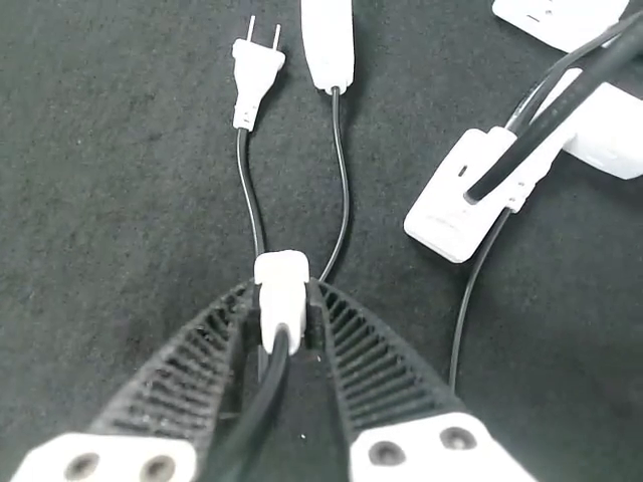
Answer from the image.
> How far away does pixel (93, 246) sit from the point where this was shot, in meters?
I'd estimate 0.210m.
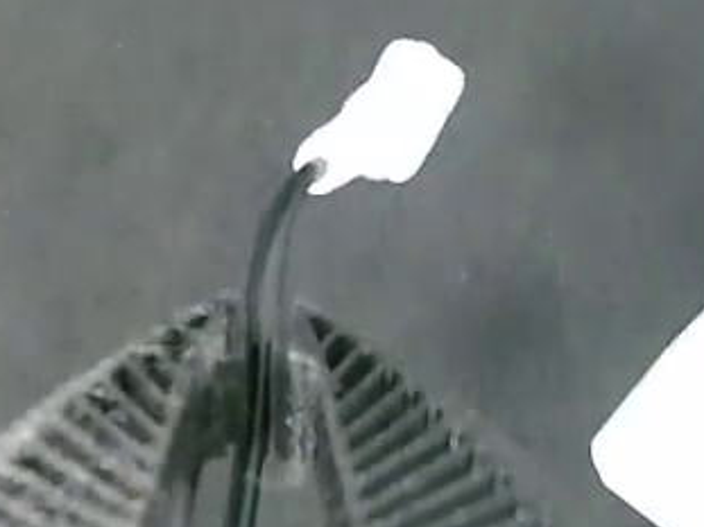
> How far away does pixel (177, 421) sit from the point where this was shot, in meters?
I'd estimate 0.106m.
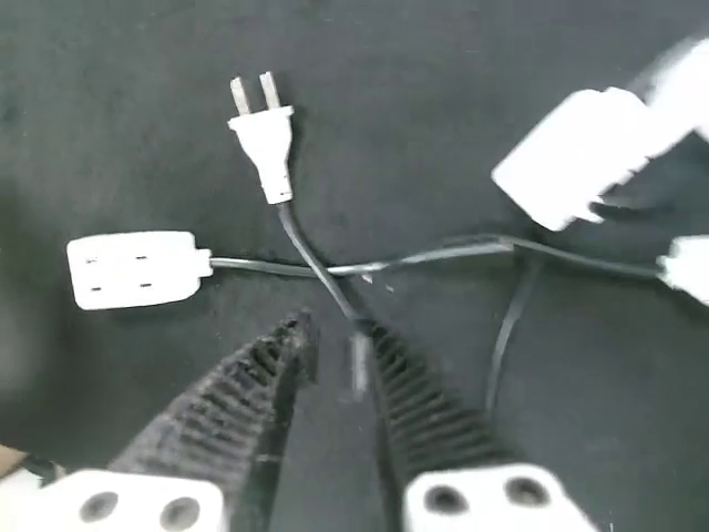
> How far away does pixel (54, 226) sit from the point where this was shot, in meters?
I'd estimate 0.230m.
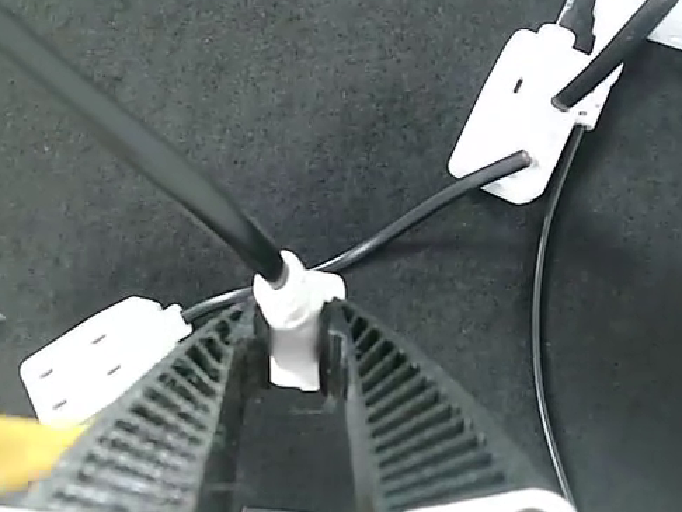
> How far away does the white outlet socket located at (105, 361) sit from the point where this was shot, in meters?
I'd estimate 0.208m.
